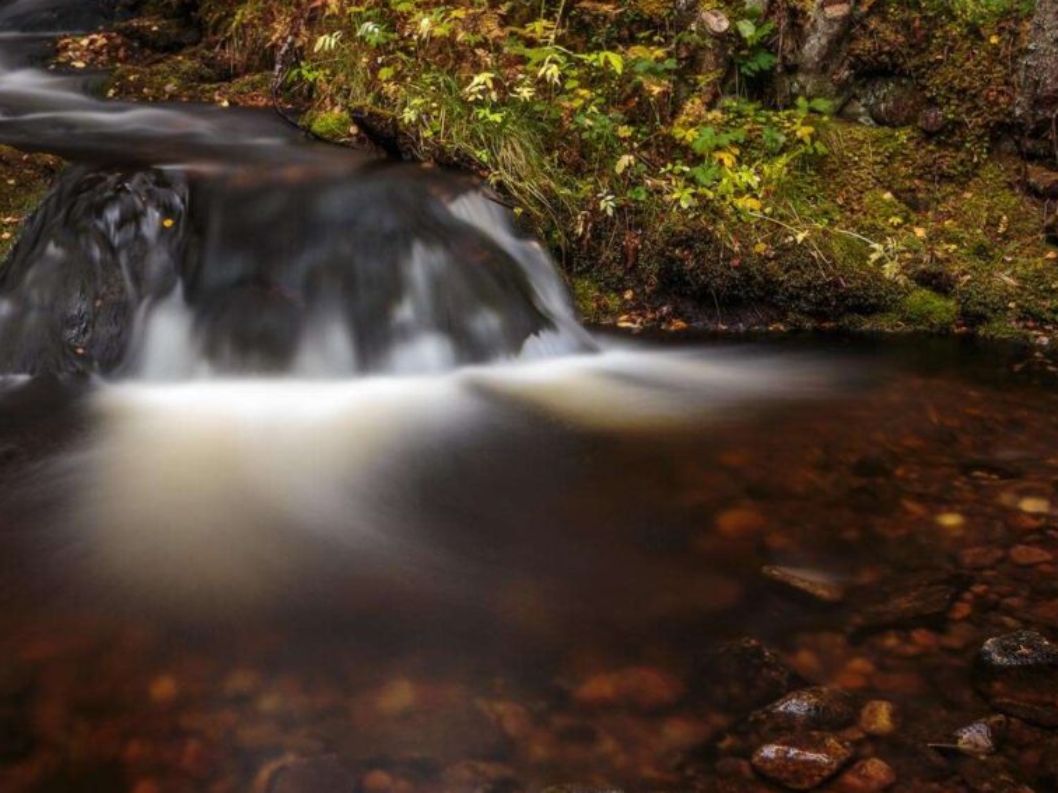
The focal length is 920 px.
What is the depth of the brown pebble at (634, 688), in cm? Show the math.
Edges: (570, 691), (683, 691)
Real size ≈ 34.7 cm
Size in pixels = 683 - 570 = 113 px
Depth = focal length · real size / size in pixels = 920 · 34.7 / 113 = 282.5 cm
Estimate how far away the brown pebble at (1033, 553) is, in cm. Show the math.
Edges: (1008, 554), (1053, 556)
Real size ≈ 16.8 cm
Size in pixels = √((1053 - 1008)² + (556 - 554)²) = 45 px
Depth = focal length · real size / size in pixels = 920 · 16.8 / 45 = 343.5 cm
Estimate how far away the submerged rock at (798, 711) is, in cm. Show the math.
Edges: (754, 713), (856, 712)
Real size ≈ 28.9 cm
Size in pixels = √((856 - 754)² + (713 - 712)²) = 102 px
Depth = focal length · real size / size in pixels = 920 · 28.9 / 102 = 260.7 cm
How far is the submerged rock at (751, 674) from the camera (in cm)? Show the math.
Edges: (701, 679), (801, 679)
Real size ≈ 30.7 cm
Size in pixels = 801 - 701 = 100 px
Depth = focal length · real size / size in pixels = 920 · 30.7 / 100 = 282.4 cm
